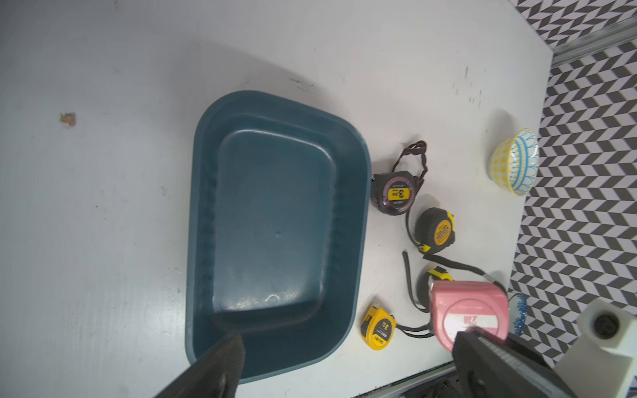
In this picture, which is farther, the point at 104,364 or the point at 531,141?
the point at 531,141

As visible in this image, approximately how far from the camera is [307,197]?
0.965 feet

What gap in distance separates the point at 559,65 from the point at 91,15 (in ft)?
3.02

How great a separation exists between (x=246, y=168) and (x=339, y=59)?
19.1 cm

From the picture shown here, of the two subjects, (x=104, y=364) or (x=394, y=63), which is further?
(x=394, y=63)

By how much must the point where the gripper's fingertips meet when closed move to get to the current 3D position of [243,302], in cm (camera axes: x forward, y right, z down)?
(16.9, -10.3, 5.5)

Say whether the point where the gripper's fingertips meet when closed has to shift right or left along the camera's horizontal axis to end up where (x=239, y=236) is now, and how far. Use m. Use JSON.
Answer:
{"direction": "left", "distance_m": 0.106}

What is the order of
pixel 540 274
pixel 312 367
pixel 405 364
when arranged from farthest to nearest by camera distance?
pixel 540 274 → pixel 405 364 → pixel 312 367

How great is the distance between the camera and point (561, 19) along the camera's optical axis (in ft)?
1.64

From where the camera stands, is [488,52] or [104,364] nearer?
[104,364]

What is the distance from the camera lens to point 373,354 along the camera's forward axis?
1.271ft

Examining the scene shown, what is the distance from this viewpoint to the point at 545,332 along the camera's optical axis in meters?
0.60

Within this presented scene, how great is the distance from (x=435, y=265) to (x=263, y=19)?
46.3cm

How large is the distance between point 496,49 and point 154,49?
1.973 ft

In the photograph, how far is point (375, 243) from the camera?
36.7 cm

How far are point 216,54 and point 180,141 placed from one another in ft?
0.31

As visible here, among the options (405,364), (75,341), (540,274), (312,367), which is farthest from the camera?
(540,274)

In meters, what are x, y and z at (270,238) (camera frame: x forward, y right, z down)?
(0.277, -0.074, 0.037)

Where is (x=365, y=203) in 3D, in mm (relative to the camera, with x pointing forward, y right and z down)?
(261, 41, -4)

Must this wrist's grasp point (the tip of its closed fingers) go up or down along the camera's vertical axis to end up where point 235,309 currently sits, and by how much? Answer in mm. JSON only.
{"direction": "down", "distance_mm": 61}

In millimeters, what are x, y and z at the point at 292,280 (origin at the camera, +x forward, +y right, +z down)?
(292, -50, 90)

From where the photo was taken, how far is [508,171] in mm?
434

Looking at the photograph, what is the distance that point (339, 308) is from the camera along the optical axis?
0.923 feet

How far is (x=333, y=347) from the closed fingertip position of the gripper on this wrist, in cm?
18.9

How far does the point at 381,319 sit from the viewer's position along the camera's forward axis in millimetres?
354

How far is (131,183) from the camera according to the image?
0.675ft

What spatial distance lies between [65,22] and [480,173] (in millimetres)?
629
